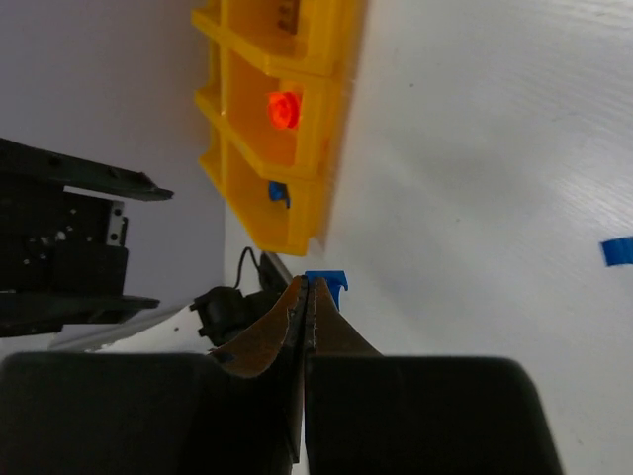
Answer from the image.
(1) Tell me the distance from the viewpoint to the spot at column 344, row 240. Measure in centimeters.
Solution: 49.1
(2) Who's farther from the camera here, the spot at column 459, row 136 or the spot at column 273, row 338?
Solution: spot at column 459, row 136
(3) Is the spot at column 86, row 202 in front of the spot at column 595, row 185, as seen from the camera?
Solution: no
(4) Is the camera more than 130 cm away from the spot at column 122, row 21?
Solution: no
